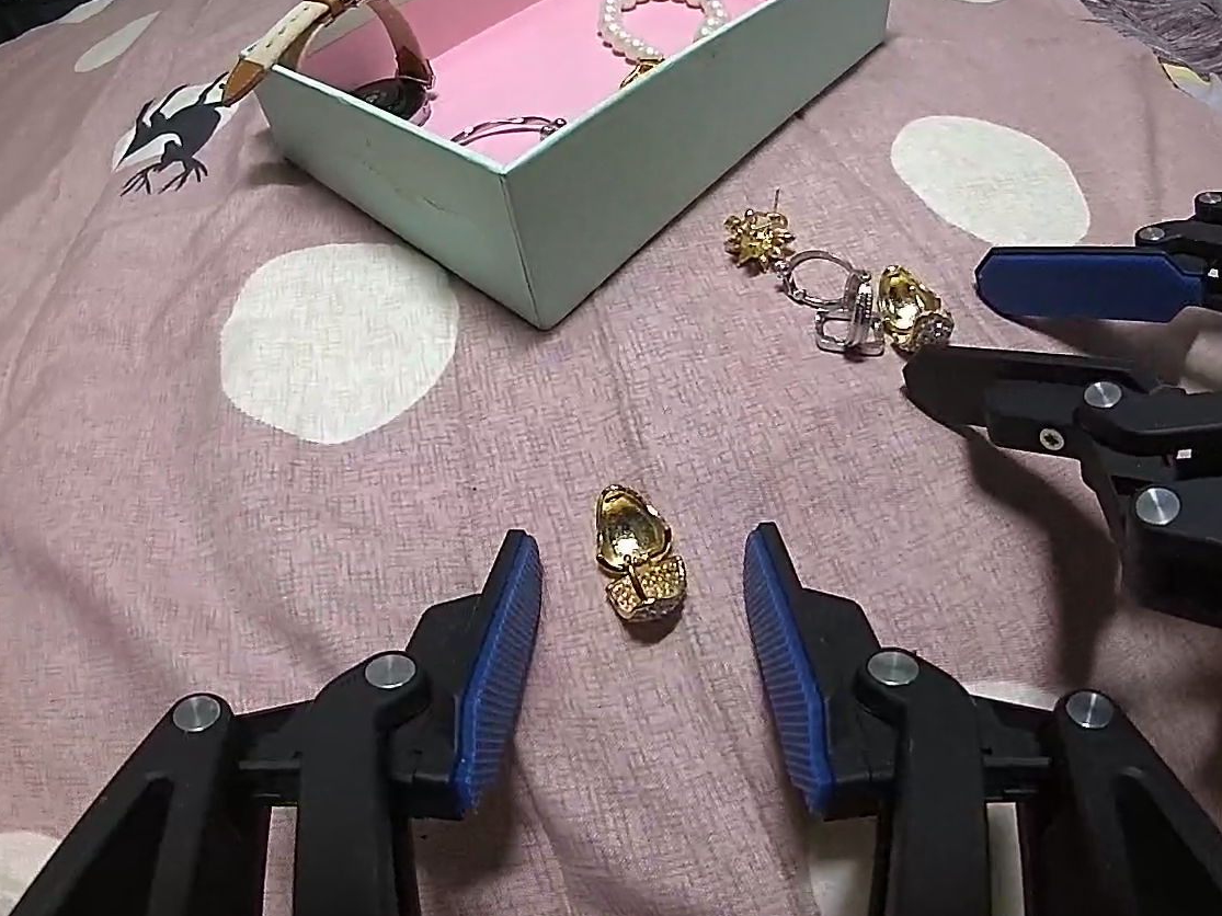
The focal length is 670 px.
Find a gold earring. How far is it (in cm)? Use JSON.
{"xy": [640, 561], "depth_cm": 12.0}
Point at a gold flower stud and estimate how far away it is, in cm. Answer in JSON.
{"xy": [755, 238], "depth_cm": 17.2}
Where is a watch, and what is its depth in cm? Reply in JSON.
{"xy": [383, 73], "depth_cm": 23.6}
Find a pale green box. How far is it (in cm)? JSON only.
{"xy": [700, 117], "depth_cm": 16.6}
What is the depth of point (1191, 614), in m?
0.065
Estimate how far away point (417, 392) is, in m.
0.150
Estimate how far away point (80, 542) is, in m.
0.115
